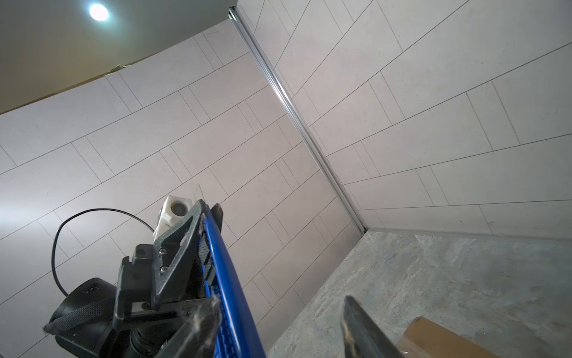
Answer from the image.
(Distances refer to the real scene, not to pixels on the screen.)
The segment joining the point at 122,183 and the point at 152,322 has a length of 56.6 centimeters.
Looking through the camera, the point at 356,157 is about 69.4 centimeters away.
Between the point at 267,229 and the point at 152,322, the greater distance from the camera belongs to the point at 267,229.
